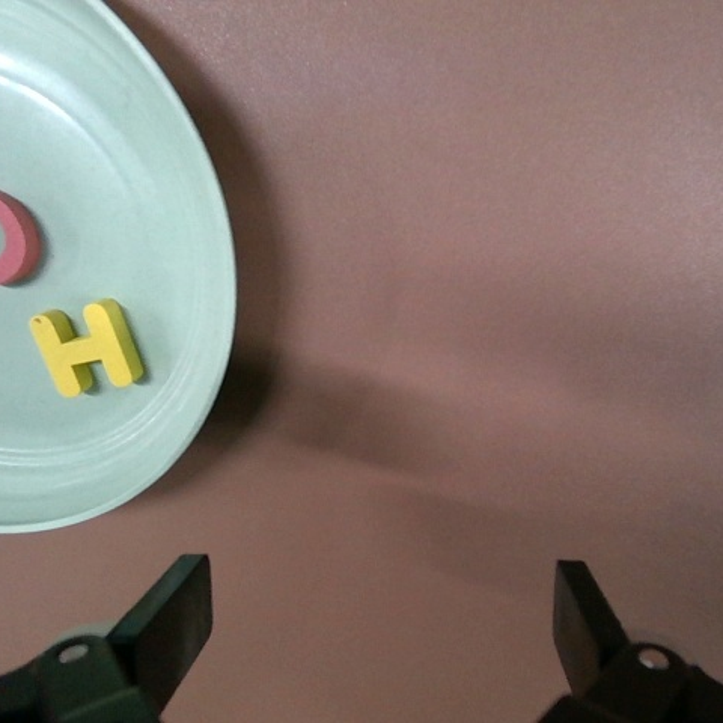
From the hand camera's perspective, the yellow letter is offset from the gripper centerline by 0.064 m up.
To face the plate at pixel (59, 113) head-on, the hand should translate 0.108 m left and 0.143 m up.
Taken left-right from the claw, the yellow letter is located 0.114 m left.
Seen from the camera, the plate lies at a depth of 0.190 m.
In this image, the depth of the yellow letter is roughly 0.206 m.
